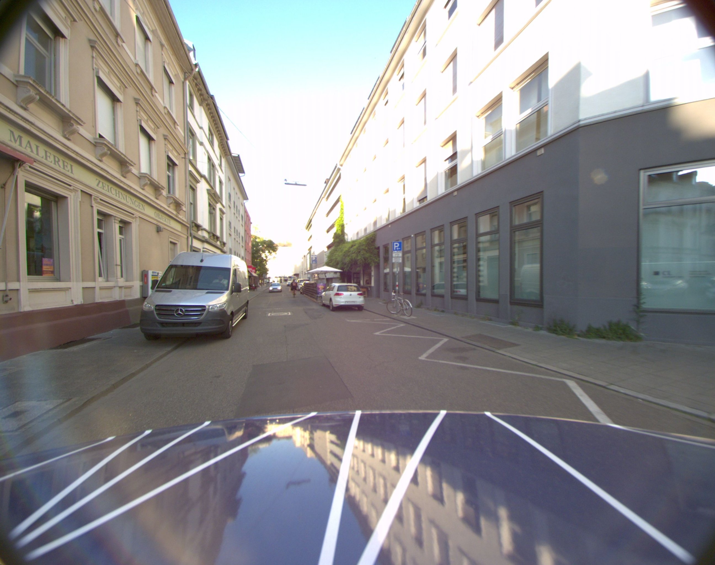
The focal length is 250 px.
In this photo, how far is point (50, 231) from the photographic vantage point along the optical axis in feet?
20.2

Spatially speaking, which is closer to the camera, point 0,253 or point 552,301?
point 0,253

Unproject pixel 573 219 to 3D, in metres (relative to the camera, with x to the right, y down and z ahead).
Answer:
(5.20, -1.59, 6.08)

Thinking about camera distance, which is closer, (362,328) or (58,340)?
(58,340)

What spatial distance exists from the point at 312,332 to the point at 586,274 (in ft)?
24.4

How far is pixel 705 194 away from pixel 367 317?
1008cm

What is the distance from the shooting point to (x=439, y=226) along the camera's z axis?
36.8 feet

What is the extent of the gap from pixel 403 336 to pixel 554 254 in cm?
453

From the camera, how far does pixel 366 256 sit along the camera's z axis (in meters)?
18.2

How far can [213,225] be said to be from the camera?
20.2 meters

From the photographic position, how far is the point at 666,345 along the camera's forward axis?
537 cm

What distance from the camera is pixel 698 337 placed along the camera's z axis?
518cm

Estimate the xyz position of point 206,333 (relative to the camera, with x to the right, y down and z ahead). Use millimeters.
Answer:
(-3791, 1200, 6234)

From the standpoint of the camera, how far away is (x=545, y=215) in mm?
6699

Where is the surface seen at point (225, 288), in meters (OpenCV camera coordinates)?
(-4.33, 0.11, 8.12)

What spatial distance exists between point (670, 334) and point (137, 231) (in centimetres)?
1576

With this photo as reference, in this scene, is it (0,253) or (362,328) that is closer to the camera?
(0,253)

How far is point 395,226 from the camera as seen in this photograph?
607 inches

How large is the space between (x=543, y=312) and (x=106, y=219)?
1335cm

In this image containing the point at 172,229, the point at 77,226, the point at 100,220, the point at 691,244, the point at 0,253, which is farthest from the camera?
the point at 172,229

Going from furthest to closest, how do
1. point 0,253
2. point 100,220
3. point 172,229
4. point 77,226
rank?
point 172,229 → point 100,220 → point 77,226 → point 0,253

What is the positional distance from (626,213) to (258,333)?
1017 centimetres

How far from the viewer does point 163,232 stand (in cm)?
1151
